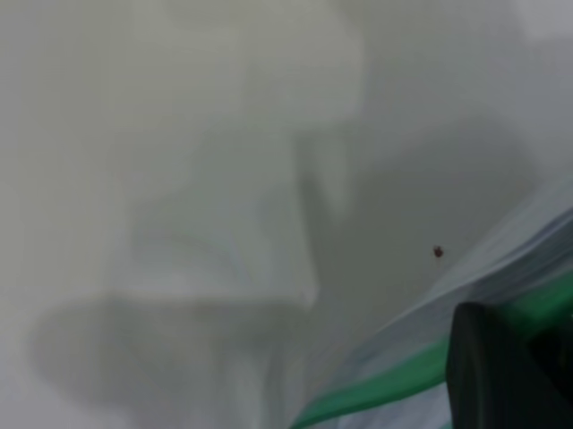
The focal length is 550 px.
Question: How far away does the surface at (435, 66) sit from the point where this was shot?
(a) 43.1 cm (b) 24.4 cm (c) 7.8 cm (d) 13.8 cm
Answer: b

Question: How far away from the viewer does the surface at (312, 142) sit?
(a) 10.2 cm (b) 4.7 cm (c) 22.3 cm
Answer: c

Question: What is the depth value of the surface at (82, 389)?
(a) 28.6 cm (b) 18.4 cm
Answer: b

